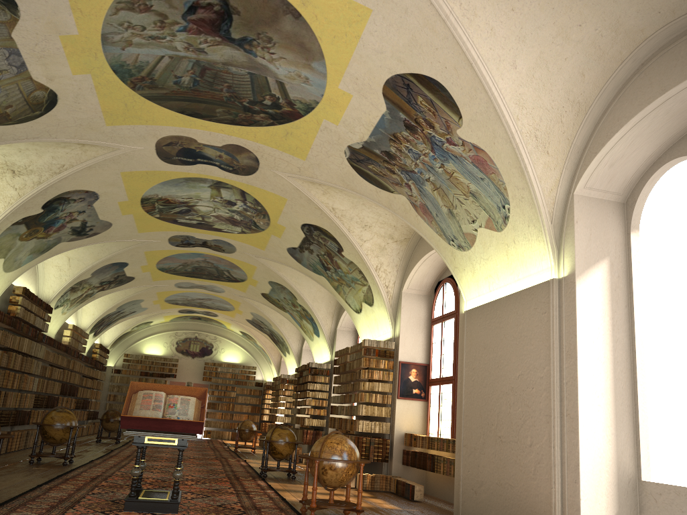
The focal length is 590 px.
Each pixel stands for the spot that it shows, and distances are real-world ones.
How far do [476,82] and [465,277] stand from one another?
449cm

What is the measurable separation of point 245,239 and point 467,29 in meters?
13.4

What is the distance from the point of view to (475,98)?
8812mm

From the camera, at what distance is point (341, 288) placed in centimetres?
1921

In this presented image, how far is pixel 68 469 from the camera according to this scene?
14.4 meters

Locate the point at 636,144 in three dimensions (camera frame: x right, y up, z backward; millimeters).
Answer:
(4174, 1781, -8479)

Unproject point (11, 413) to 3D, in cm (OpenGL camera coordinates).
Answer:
(-1022, -443, -1828)

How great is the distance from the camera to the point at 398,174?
11823mm

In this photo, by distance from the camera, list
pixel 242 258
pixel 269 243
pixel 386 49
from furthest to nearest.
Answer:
pixel 242 258 → pixel 269 243 → pixel 386 49

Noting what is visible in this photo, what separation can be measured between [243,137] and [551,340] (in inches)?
307

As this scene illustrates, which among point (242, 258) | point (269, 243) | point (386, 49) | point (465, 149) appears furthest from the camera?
point (242, 258)

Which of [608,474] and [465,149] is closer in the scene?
[608,474]

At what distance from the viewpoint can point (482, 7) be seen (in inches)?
302

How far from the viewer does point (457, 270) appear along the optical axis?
12.2 metres

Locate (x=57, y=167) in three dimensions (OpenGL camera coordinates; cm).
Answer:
(-667, 237, -1387)

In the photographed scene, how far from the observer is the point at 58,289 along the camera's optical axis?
2174 centimetres

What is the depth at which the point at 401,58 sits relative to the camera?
897 centimetres

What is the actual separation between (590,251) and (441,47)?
12.2 ft

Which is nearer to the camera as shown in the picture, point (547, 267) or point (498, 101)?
point (498, 101)

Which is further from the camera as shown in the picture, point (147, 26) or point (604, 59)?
point (147, 26)

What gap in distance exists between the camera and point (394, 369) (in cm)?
1623

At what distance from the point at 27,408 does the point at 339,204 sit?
50.1 feet

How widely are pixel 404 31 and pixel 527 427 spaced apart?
20.5ft
